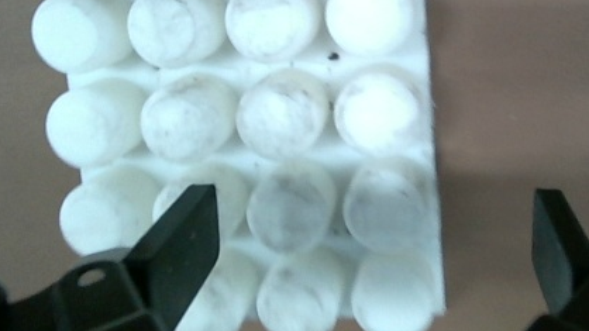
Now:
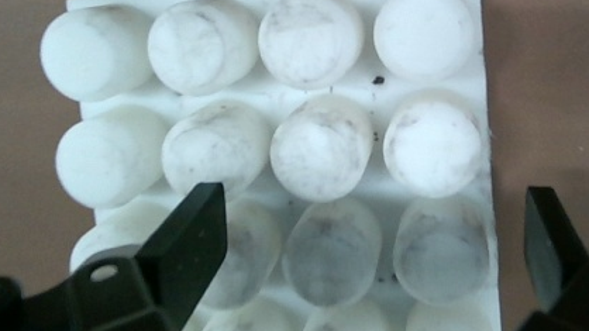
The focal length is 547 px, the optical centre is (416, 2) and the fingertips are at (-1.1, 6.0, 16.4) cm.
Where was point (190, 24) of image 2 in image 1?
[165, 5]
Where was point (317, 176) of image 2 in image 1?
[277, 139]
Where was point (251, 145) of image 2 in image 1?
[219, 112]
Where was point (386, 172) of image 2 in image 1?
[337, 135]
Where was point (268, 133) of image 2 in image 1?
[234, 101]
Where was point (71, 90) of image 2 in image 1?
[59, 64]
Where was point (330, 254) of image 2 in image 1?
[288, 206]
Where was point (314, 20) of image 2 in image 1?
[274, 2]
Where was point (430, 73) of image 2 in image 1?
[375, 50]
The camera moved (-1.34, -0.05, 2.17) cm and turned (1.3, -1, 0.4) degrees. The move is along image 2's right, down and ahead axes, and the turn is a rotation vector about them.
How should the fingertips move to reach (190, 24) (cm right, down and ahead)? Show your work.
In image 1: (165, 5)
Lens distortion: small
Corrected for the turn = (165, 5) rotated by (-1.3, 1, -0.4) degrees = (176, 19)
Disparity in x = 176 - 190 = -14 px
Pixels from centre = 176 - 416 = -240 px
Depth = (focal length * move right - pixels from centre * move ahead) / disparity = (547 * (-1.34) - (-240) * 2.17) / (-14) = (-732.98 - (-520.8)) / (-14) = -212.18 / (-14) = 15.2 cm
Right of the camera = (x - centre x) * depth / focal length = (190 - 416) * 15.2 / 547 = -6.3 cm
Down from the camera = (y - centre y) * depth / focal length = (24 - 2) * 15.2 / 547 = 0.6 cm
From the fingertips = (right, down, depth) - fingertips = (-6.3, 0.6, 15.2) - (-1.1, 6.0, 16.4) = (-5.2, -5.4, -1.2) cm
If I closed now, would that point be between the fingertips? no
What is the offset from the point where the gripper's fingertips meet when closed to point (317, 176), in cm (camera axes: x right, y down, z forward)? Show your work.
In image 1: (277, 139)
Lens distortion: small
Corrected for the turn = (277, 139) rotated by (-1.3, 1, -0.4) degrees = (287, 153)
Disparity in x = 287 - 317 = -30 px
Pixels from centre = 287 - 416 = -129 px
Depth = (focal length * move right - pixels from centre * move ahead) / disparity = (547 * (-1.34) - (-129) * 2.17) / (-30) = (-732.98 - (-279.93)) / (-30) = -453.05 / (-30) = 15.1 cm
Right of the camera = (x - centre x) * depth / focal length = (317 - 416) * 15.1 / 547 = -2.7 cm
Down from the camera = (y - centre y) * depth / focal length = (176 - 2) * 15.1 / 547 = 4.8 cm
From the fingertips = (right, down, depth) - fingertips = (-2.7, 4.8, 15.1) - (-1.1, 6.0, 16.4) = (-1.6, -1.2, -1.3) cm
If I closed now, would that point be between the fingertips? maybe
